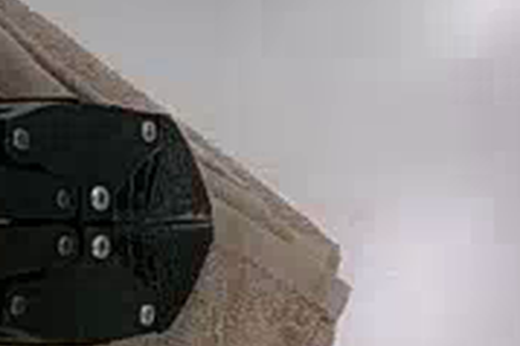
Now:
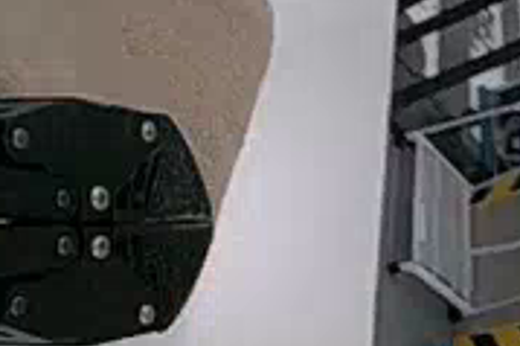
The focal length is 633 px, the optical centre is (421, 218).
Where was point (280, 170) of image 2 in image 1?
out of view
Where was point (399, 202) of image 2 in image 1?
out of view
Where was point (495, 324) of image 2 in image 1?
out of view
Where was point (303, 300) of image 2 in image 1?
out of view
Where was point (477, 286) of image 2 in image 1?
out of view
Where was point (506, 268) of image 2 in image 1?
out of view
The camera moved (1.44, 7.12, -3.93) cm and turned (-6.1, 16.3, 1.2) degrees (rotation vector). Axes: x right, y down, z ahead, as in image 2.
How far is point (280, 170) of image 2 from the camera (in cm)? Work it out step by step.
Same point in image 1: out of view, so can't triangulate
Depth: about 37.0 cm
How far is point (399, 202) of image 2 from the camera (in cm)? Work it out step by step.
Same point in image 1: out of view, so can't triangulate
Depth: about 219.8 cm
